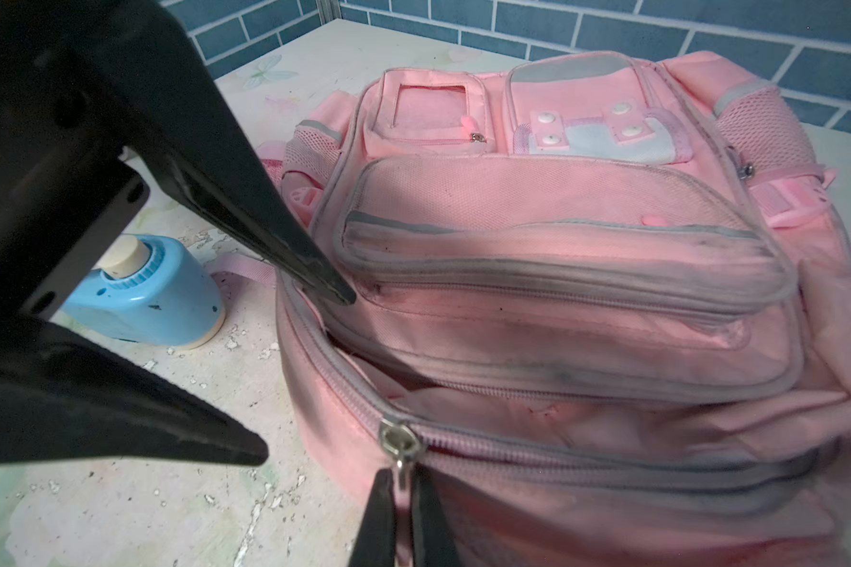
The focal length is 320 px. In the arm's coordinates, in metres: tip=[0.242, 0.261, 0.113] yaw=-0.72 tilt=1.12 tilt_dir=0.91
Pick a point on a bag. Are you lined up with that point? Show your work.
Bag: at (575, 222)
Going straight down, the gripper lands at: (404, 498)
Gap right in the picture ≈ 0.088 m
Gap up in the picture ≈ 0.107 m
Picture right, in the arm's axes = (cos(yaw), sin(yaw)) = (cos(-0.72), sin(-0.72)) = (0.752, -0.659)
Picture up, in the arm's axes = (-sin(yaw), cos(yaw)) = (0.659, 0.752)
Move = gap right · picture right + gap up · picture up = 0.088 · (0.752, -0.659) + 0.107 · (0.659, 0.752) = (0.137, 0.022) m
Target = tip + move = (0.242, 0.261) + (0.137, 0.022) = (0.379, 0.283) m
Length of the move = √(0.137² + 0.022²) = 0.139 m
Lined up (within 0.02 m)? 0.139 ≥ 0.02, so no
